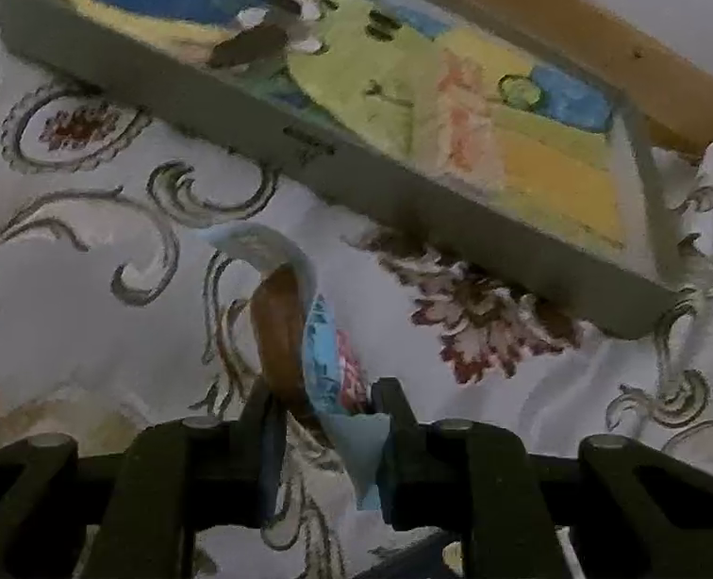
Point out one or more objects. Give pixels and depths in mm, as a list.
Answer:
- light blue snack packet (310, 340): 119 mm

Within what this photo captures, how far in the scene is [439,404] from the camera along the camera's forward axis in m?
0.26

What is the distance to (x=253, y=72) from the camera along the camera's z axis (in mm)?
341

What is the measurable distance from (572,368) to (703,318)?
0.09 meters

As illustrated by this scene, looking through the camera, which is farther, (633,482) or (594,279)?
(594,279)

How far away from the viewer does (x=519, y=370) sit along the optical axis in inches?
11.06

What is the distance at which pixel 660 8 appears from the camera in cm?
51.5

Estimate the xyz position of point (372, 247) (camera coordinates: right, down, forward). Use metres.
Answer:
(0.006, -0.017, 0.289)

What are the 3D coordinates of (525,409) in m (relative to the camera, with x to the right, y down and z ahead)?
(0.068, 0.049, 0.275)

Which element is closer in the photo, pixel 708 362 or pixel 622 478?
pixel 622 478

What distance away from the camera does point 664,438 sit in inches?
11.31

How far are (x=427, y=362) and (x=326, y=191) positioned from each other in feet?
0.28

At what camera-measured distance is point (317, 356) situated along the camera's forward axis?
118 mm

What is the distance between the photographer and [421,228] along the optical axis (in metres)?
0.30

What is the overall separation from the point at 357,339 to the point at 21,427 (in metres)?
0.13

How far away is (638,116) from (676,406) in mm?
235

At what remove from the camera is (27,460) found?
0.08 meters

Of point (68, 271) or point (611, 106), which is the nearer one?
point (68, 271)
